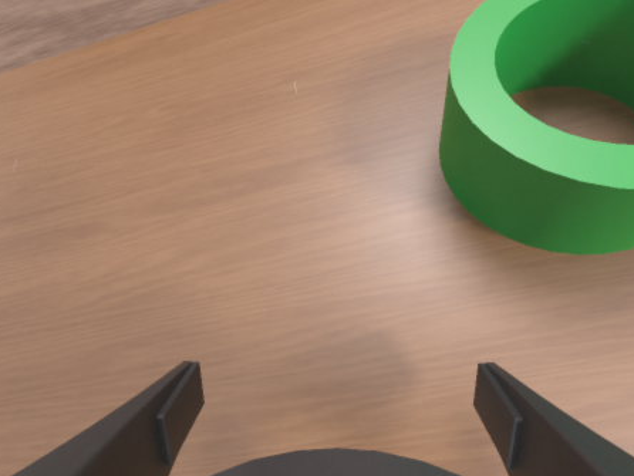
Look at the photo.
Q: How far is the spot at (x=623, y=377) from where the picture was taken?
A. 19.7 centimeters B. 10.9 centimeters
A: B
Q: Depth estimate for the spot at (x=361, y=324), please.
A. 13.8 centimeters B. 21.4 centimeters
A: A
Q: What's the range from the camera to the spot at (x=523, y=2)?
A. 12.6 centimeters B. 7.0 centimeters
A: A
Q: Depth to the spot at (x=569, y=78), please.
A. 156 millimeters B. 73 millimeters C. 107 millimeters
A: A
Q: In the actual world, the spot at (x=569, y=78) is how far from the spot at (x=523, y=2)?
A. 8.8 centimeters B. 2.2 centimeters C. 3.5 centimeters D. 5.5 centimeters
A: D
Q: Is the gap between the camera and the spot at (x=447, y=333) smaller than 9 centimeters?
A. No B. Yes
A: A
